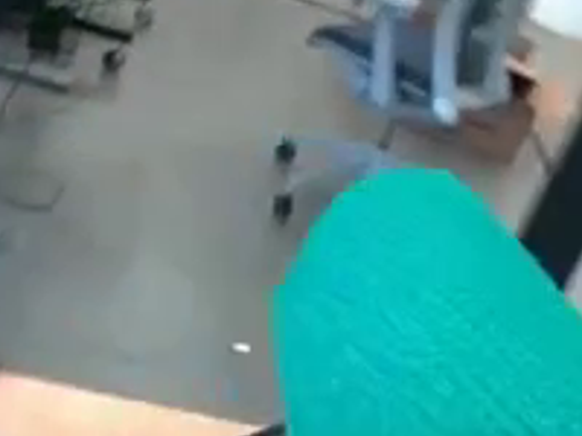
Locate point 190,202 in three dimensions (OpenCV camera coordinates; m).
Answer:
(-0.285, -0.041, 2.880)

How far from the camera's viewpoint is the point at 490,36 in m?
2.84

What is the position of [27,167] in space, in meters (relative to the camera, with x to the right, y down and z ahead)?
(-0.708, -0.132, 2.740)

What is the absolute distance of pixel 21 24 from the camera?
3.21m

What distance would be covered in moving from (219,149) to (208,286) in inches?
30.40

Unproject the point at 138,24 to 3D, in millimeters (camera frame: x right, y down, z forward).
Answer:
(-568, -735, 3835)

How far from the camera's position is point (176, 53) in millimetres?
3740

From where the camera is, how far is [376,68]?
288.8 centimetres

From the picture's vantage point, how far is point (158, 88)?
3.43 meters

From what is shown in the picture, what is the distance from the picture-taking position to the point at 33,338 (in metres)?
2.14

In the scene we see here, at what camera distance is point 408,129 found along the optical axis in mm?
3610

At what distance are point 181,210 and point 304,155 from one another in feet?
1.85

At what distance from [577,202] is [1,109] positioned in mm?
2671

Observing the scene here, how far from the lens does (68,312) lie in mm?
2257

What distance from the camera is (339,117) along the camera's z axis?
12.043 ft
